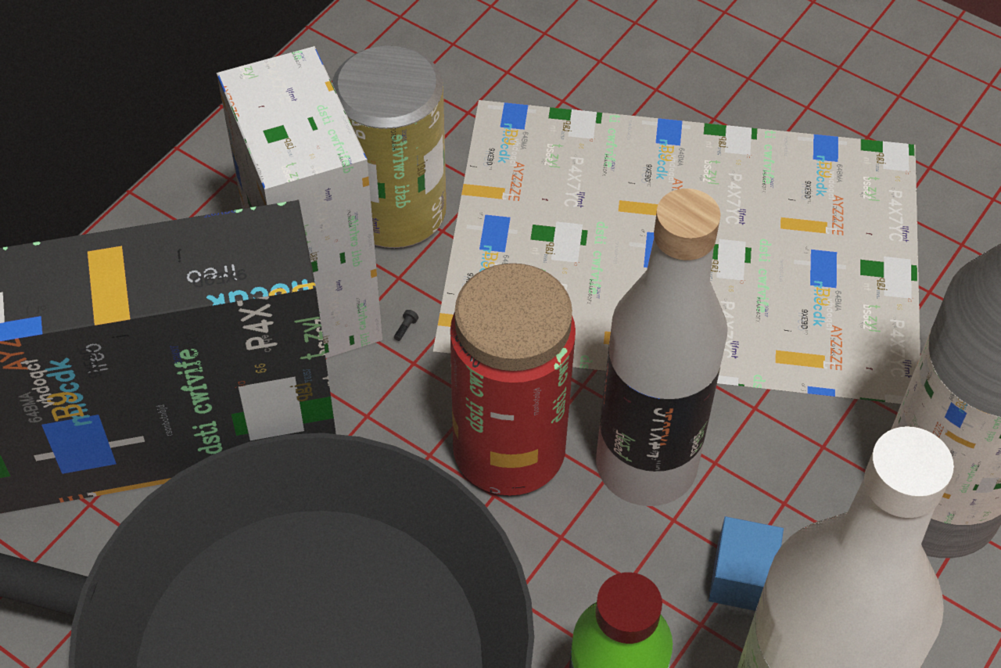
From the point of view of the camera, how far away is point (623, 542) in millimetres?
929

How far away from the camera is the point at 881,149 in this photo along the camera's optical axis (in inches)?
43.28

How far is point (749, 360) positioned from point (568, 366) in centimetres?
18.2

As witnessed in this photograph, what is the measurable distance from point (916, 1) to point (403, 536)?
0.563 m

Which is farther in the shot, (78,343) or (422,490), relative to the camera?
(422,490)

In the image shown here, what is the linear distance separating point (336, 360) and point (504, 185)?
173 mm

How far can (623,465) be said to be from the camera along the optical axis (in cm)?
91.6

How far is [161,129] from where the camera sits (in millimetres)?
1356

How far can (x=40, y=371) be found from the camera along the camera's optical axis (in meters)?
0.833

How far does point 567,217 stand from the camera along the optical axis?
1063 millimetres

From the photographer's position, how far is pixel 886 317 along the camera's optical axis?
1.020m

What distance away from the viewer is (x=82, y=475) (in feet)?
3.020

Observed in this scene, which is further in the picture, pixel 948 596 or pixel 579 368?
pixel 579 368

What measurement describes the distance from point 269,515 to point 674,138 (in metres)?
0.384

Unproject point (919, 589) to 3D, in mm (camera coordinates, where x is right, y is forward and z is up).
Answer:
(172, 671, -105)

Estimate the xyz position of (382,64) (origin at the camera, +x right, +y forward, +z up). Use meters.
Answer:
(-0.070, 0.971, 0.160)

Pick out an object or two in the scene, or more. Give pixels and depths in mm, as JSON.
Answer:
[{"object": "block", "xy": [743, 562], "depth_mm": 888}, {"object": "bottle", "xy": [664, 359], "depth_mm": 824}]

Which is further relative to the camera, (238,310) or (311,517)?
(311,517)
